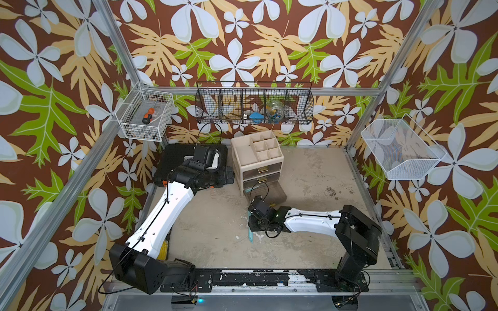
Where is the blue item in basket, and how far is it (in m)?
(256, 117), 0.969 m
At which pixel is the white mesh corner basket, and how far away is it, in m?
(404, 150), 0.824 m
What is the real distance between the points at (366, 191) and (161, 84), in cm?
124.0
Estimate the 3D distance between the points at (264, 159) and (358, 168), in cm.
70.7
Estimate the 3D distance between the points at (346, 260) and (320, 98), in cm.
77.8
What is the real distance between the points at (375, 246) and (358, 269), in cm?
14.4
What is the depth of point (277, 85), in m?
0.951
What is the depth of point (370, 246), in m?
0.460
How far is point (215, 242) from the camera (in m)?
0.868
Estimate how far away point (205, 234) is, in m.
0.882
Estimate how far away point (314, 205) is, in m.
0.983
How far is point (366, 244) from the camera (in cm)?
46.4
